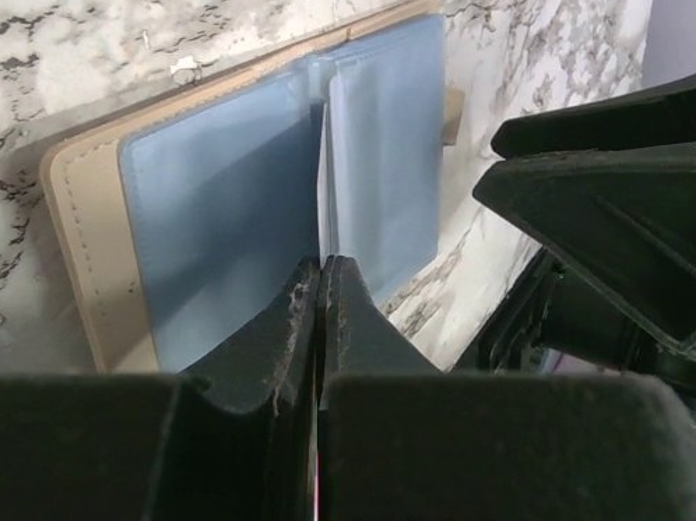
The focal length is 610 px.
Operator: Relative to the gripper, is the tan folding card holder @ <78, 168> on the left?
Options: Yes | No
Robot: Yes
